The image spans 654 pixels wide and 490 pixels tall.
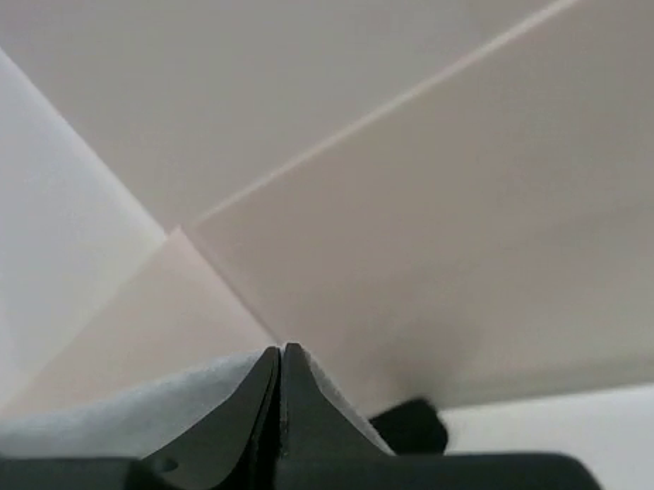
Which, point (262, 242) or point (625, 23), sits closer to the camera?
point (625, 23)

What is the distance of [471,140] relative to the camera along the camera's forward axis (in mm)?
734

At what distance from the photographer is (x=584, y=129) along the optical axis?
0.668 m

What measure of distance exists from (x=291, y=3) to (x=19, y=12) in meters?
0.505

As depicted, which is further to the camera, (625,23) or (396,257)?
(396,257)

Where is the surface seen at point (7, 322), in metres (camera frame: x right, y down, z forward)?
(-0.487, 0.118, 0.815)

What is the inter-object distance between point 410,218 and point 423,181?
0.228 ft

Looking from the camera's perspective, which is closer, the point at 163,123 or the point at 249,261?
the point at 163,123

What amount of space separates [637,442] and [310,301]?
0.576 meters

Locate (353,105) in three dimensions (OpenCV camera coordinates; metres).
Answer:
(0.036, -0.192, 0.784)

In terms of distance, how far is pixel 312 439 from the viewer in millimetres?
83

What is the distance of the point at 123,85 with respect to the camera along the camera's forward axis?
925mm

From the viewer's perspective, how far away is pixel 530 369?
950 mm

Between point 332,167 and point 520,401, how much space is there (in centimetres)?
50.1

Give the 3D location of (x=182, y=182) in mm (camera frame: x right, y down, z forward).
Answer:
(-262, -112, 1010)

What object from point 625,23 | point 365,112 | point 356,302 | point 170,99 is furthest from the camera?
point 356,302

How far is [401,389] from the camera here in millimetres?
1123

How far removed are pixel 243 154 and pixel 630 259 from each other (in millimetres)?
586

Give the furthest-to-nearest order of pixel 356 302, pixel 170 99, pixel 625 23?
pixel 356 302
pixel 170 99
pixel 625 23

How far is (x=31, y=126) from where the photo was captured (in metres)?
0.952

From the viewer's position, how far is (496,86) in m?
0.683

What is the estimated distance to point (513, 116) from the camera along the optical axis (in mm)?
695

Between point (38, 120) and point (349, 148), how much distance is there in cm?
56.2
